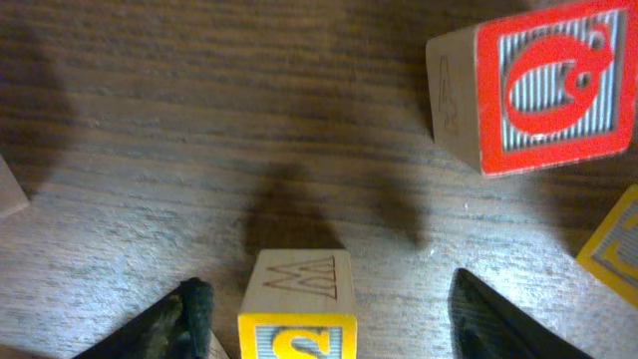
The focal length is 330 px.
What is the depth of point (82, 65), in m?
0.092
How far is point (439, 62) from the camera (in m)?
0.078
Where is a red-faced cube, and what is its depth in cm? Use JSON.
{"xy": [532, 71], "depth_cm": 6.0}
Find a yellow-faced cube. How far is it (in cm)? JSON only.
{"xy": [297, 318], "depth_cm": 7.9}
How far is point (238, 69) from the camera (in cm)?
9.2
